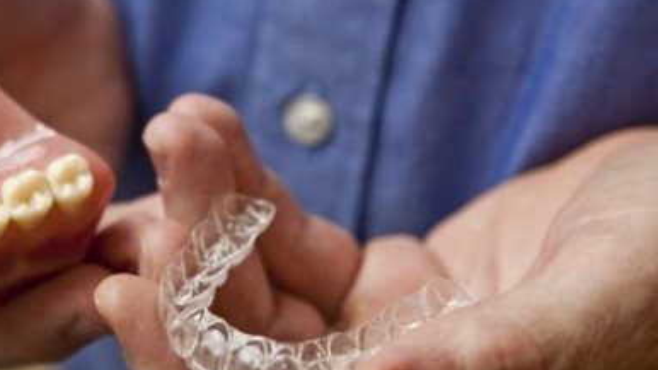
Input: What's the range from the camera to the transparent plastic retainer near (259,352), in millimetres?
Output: Roughly 358 millimetres from the viewpoint.
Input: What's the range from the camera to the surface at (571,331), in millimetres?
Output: Roughly 327 millimetres from the viewpoint.
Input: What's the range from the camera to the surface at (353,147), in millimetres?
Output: Roughly 436 millimetres from the viewpoint.
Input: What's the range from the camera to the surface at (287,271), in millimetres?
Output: Roughly 402 millimetres from the viewpoint.
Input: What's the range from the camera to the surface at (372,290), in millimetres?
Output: Roughly 403 millimetres from the viewpoint.
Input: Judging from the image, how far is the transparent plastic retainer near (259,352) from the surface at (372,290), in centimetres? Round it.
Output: Best guess: 5 centimetres.
